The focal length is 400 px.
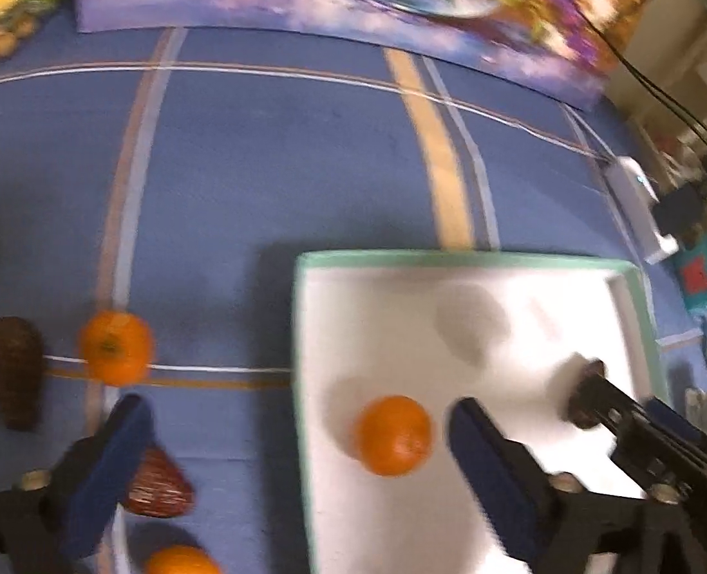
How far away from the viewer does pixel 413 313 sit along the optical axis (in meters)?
0.226

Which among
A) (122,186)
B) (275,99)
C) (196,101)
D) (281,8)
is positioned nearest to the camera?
(122,186)

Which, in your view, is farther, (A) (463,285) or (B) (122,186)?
(A) (463,285)

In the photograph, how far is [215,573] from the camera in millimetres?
132

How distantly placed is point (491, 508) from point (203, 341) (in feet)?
0.506

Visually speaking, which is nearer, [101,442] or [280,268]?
[101,442]

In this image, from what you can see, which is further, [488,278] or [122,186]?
[488,278]

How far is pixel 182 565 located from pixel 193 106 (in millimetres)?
272

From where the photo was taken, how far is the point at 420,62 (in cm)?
33.7

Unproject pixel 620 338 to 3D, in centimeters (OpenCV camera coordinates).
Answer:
(23.1, 4.3, 28.2)

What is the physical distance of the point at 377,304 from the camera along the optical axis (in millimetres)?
221

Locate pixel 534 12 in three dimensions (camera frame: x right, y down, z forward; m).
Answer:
(0.199, -0.277, 0.305)

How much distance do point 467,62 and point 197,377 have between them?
383 millimetres

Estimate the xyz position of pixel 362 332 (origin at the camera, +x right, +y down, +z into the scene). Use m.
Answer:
(0.005, 0.024, 0.213)

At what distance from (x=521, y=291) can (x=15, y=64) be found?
1.498 feet

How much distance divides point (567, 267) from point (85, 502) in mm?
298

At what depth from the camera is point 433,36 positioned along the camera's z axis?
12.84 inches

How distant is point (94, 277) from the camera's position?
17.9cm

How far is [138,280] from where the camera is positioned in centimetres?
18.7

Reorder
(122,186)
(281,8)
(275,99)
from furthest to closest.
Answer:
(281,8), (275,99), (122,186)

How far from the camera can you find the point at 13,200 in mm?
174

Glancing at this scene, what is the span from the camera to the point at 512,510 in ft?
0.246

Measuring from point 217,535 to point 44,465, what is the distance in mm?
94
